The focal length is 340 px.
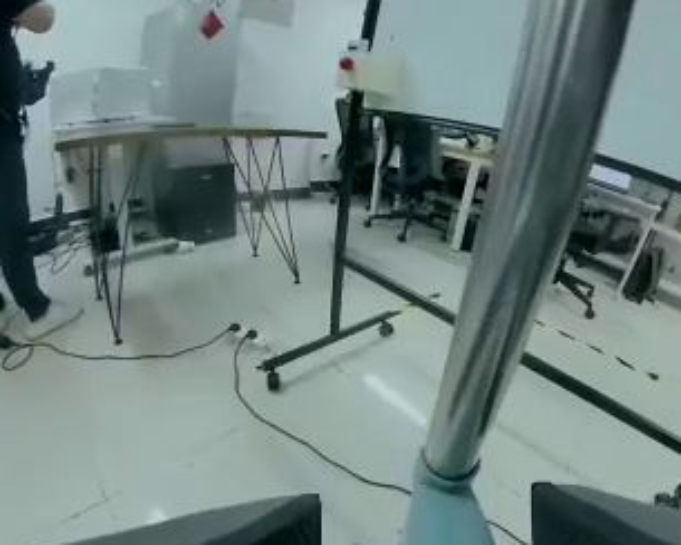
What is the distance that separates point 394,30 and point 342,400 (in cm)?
103.6

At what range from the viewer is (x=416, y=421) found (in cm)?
94.2

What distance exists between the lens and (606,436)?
82.4 cm

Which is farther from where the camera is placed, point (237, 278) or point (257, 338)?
point (237, 278)

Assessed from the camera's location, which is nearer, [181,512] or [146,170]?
[181,512]

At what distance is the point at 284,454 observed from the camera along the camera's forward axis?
829mm

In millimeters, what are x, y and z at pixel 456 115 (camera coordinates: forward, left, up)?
(671, -230, 343)

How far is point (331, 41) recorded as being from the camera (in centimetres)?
303.9

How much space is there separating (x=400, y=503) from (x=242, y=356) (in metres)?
0.75

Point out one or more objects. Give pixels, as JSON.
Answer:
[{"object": "metal pole", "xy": [532, 126]}]

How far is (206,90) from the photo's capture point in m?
2.25

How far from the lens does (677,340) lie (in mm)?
1457

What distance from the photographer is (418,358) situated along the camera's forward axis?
48.55 inches

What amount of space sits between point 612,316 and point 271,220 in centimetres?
259.1

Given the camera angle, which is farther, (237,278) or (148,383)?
(237,278)

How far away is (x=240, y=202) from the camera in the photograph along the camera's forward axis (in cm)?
299.3

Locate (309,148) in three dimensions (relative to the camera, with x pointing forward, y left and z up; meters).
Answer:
(3.445, 0.337, 1.242)

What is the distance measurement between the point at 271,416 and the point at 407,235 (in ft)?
6.64
